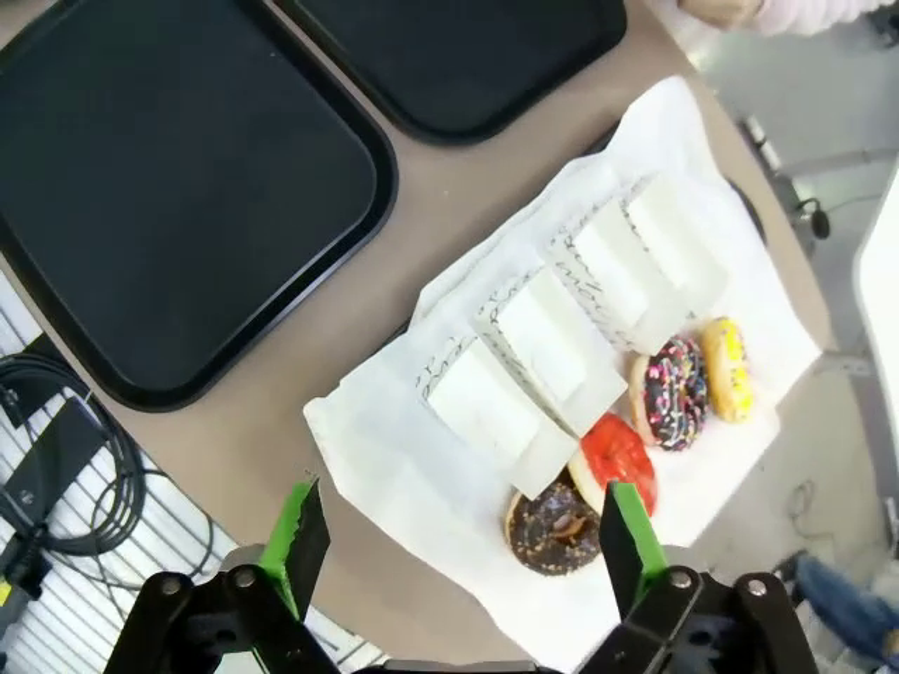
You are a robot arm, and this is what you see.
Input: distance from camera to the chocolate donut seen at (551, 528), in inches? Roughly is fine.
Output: 12 in
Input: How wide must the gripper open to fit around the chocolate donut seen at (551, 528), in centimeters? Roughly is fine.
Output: 6 cm
